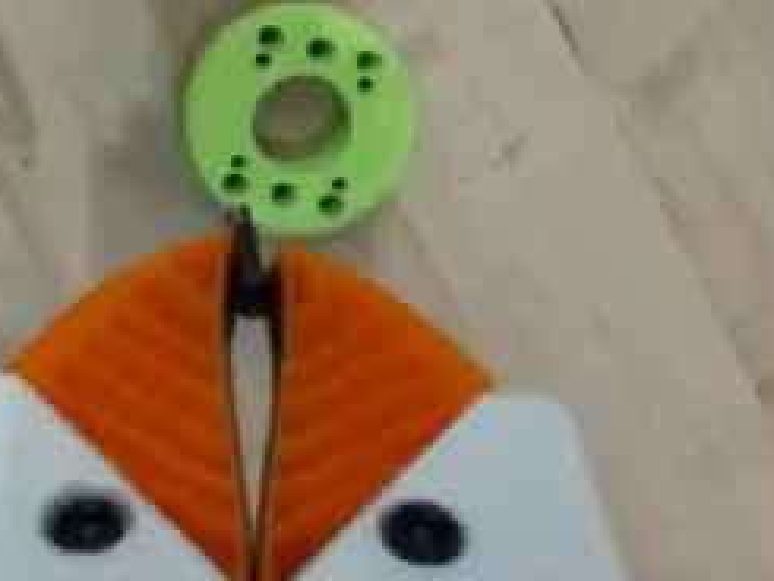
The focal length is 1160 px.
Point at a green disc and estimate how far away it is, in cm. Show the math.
Position in the image: (298, 121)
Endpoints: (202, 52), (397, 181)
Size in pixels = sqrt((397 - 202)**2 + (181 - 52)**2) = 234 px
Real size ~ 9.1 cm
Distance from the camera = focal length * real size / size in pixels = 1160 * 9.1 / 234 = 45.1 cm
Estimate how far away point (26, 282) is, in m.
0.467
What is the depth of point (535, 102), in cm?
46.5
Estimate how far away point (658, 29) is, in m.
0.462
